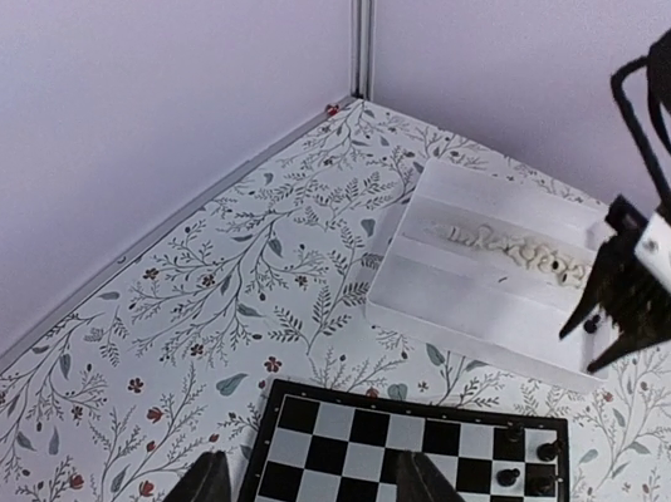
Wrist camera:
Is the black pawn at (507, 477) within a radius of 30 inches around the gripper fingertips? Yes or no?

Yes.

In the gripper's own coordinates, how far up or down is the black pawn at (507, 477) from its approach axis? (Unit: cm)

down 21.4

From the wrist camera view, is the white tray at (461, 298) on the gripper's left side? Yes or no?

No.

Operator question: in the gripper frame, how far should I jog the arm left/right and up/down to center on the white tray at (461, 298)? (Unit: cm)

right 16.4, down 15.0

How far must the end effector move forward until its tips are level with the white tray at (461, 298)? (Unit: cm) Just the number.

32.6

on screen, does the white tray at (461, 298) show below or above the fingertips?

Above.

